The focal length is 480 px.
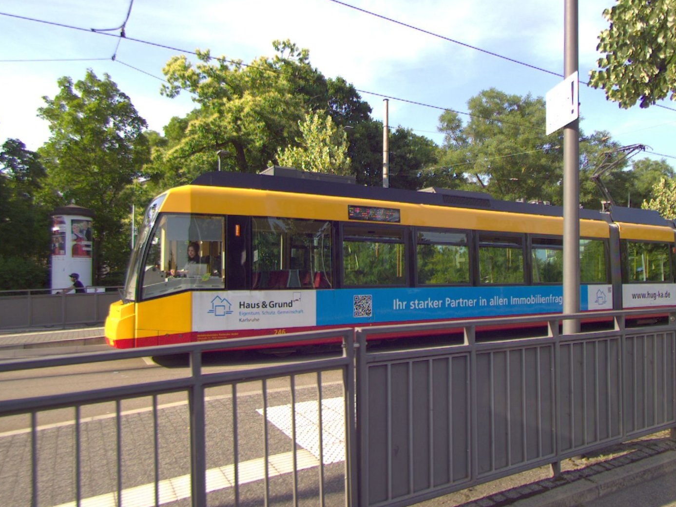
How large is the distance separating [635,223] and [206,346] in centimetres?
1293

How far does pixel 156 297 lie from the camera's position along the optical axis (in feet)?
25.9

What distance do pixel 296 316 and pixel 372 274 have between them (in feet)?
6.11

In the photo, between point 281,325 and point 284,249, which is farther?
point 284,249

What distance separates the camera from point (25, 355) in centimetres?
902

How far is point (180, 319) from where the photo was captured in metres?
7.94

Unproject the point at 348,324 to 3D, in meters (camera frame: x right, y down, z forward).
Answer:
(0.22, 1.33, 9.27)

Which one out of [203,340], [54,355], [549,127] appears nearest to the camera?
[549,127]

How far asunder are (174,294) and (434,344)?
17.7 feet

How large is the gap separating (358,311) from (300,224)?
2.93 meters

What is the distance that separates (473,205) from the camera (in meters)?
11.1

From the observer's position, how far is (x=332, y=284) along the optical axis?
9086 mm

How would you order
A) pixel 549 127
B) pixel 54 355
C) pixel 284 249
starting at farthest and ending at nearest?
pixel 284 249 → pixel 54 355 → pixel 549 127

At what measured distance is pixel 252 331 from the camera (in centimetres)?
836

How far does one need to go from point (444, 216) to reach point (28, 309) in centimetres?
1000

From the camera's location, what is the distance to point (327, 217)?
9217 millimetres

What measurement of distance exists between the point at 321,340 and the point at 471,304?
3.85m

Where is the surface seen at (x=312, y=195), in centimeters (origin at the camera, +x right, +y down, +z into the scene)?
(-47, -105, 906)

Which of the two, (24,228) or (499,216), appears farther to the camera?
(24,228)

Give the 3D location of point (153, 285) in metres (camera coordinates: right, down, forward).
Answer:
(-3.04, 0.52, 7.98)

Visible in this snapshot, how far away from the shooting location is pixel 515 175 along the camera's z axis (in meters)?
30.7

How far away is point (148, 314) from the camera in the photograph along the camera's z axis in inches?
310

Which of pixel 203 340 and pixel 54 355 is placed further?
pixel 54 355
